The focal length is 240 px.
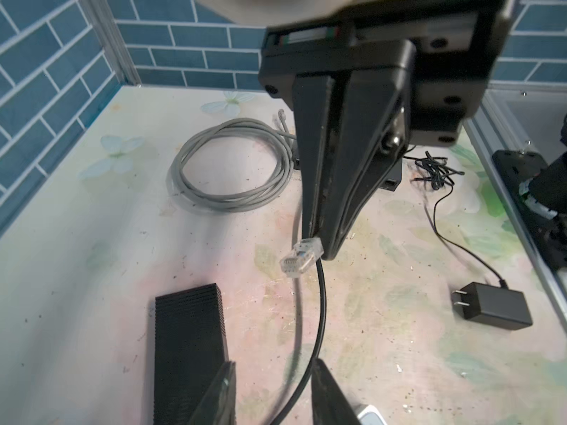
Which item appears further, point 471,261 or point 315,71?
point 471,261

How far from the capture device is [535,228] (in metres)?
0.337

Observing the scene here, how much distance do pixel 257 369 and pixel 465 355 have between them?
21.8 centimetres

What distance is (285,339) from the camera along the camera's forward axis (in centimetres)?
25.1

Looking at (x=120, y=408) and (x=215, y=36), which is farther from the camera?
(x=215, y=36)

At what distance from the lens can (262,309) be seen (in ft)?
0.879

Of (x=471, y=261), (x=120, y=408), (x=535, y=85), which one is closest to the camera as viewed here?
(x=120, y=408)

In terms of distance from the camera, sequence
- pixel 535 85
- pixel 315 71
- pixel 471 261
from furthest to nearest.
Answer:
pixel 535 85 → pixel 471 261 → pixel 315 71

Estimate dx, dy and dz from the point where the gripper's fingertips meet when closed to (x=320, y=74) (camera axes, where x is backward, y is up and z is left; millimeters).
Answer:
(-20, 114, -21)

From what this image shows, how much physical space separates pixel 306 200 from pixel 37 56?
54.2 centimetres

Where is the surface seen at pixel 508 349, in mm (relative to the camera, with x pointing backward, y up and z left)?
(-255, -136, -238)

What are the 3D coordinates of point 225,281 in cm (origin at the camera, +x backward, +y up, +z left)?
(-28.6, -8.1, 7.2)

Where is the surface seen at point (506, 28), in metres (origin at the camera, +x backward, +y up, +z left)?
(-0.087, 0.056, -0.072)

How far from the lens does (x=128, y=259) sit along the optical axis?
297 millimetres

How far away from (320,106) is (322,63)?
1.6cm

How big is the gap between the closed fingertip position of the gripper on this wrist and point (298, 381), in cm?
17.3

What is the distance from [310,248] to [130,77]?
0.670 metres

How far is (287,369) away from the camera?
0.768ft

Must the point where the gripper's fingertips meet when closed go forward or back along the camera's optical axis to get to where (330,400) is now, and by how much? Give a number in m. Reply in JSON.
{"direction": "back", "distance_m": 0.022}

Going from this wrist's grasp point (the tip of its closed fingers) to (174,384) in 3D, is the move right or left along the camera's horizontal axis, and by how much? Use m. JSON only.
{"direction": "left", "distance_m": 0.093}

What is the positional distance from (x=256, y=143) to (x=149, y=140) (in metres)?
0.196

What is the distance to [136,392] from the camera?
21.6 cm

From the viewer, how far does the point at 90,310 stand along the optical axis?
259 mm

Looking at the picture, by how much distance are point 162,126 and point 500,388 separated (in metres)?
0.590

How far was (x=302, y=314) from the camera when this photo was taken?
0.266 m

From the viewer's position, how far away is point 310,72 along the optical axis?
0.110m

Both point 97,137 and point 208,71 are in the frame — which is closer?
point 97,137
